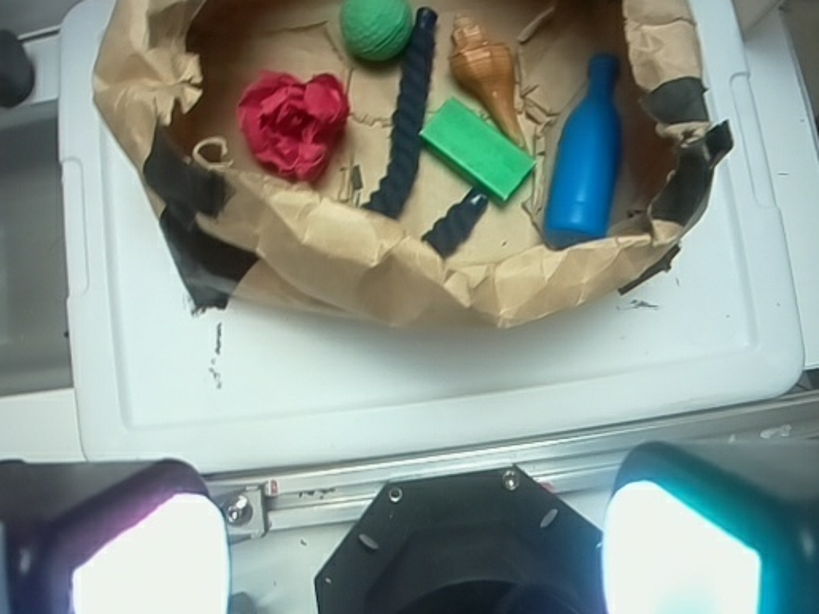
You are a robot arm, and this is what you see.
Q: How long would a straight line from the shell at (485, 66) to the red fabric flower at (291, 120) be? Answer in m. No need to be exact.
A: Straight line: 0.11 m.
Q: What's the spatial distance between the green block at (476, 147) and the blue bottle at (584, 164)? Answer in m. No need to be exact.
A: Estimated: 0.06 m.
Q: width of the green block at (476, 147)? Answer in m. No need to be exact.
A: Something like 0.03 m.
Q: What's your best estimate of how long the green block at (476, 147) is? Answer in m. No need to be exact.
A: Estimated 0.06 m.
